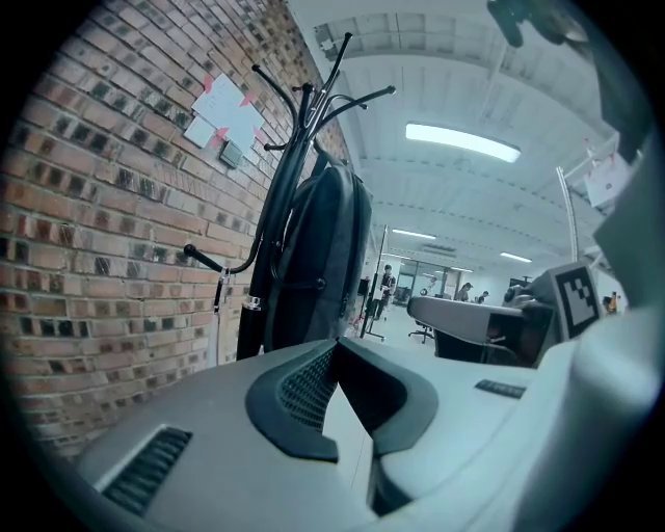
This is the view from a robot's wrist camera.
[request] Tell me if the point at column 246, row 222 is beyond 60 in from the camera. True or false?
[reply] false
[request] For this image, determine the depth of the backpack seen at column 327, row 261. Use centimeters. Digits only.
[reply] 24.5
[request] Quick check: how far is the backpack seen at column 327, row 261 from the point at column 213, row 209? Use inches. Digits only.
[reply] 21.0
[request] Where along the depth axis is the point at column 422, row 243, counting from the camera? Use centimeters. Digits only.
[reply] 355.8
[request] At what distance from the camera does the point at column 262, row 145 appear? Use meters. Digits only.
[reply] 0.587
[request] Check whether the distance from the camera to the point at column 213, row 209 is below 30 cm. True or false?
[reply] false
